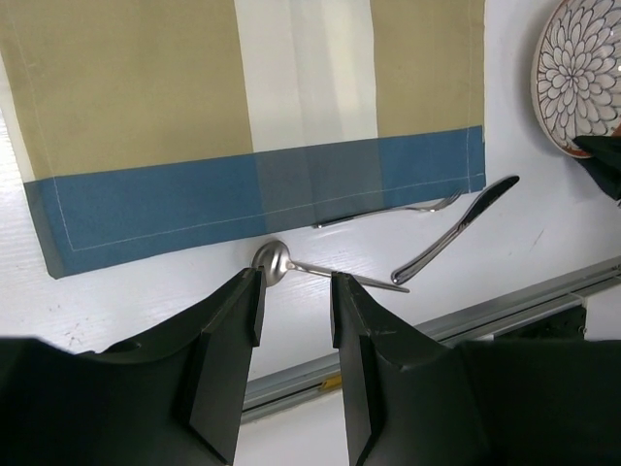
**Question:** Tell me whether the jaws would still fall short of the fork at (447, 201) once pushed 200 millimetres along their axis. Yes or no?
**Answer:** Yes

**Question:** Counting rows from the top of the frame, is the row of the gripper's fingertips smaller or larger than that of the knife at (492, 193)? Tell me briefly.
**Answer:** The row number is larger for the gripper's fingertips.

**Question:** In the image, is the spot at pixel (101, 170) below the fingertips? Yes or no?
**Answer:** No.

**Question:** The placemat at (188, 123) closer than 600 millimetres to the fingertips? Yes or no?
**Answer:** Yes

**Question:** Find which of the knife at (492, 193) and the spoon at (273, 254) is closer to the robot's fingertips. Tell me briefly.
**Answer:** Closer one's the spoon.

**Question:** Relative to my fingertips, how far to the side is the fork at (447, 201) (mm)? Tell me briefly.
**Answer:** It comes to 171 millimetres right.

